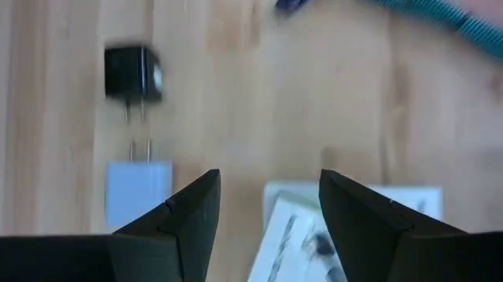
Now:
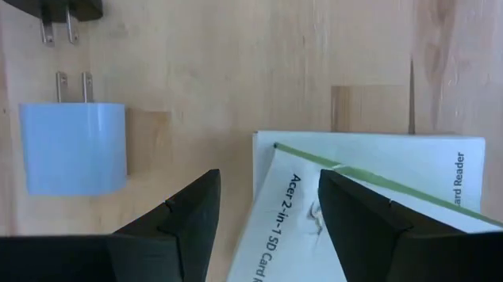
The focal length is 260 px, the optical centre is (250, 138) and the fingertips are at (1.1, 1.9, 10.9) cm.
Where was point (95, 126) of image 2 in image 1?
[156, 179]
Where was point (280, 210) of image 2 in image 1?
[281, 242]
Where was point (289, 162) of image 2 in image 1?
[289, 205]
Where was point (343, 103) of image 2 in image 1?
[330, 161]
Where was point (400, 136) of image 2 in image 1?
[376, 186]
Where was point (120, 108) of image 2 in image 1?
[169, 166]
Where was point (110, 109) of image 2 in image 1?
[164, 166]
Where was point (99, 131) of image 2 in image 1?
[158, 182]
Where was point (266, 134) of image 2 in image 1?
[272, 184]
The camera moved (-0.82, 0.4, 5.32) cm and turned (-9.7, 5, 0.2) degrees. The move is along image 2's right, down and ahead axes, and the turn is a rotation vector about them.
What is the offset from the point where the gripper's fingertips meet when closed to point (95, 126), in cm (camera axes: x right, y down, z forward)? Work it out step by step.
In image 1: (156, 179)
Lens distortion: small
With the camera's turn undone = (156, 179) rotated by (9.7, -5, -0.2) degrees = (131, 136)
Parallax in x = 131 - 95 = 36 px
Pixels from centre = 131 - 250 = -119 px
Depth = (focal length * move right - pixels from centre * move ahead) / parallax = (260 * (-0.82) - (-119) * 5.32) / 36 = (-213.2 - (-633.08)) / 36 = 419.88 / 36 = 11.7 cm
Right of the camera = (x - centre x) * depth / focal length = (95 - 250) * 11.7 / 260 = -7.0 cm
Down from the camera = (y - centre y) * depth / focal length = (126 - 138) * 11.7 / 260 = -0.5 cm
From the fingertips = (right, down, depth) - fingertips = (-7.0, -0.5, 11.7) - (1.1, 1.9, 10.9) = (-8.1, -2.4, 0.8) cm
Between the fingers? no
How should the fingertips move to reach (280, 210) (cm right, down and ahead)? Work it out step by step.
In image 1: (281, 242)
Lens distortion: small
With the camera's turn undone = (281, 242) rotated by (9.7, -5, -0.2) degrees = (257, 193)
Parallax in x = 257 - 280 = -23 px
Pixels from centre = 257 - 250 = 7 px
Depth = (focal length * move right - pixels from centre * move ahead) / parallax = (260 * (-0.82) - 7 * 5.32) / (-23) = (-213.2 - 37.24) / (-23) = -250.44 / (-23) = 10.9 cm
Right of the camera = (x - centre x) * depth / focal length = (280 - 250) * 10.9 / 260 = 1.3 cm
Down from the camera = (y - centre y) * depth / focal length = (210 - 138) * 10.9 / 260 = 3.0 cm
From the fingertips = (right, down, depth) - fingertips = (1.3, 3.0, 10.9) - (1.1, 1.9, 10.9) = (0.2, 1.1, 0.0) cm
Between the fingers? maybe
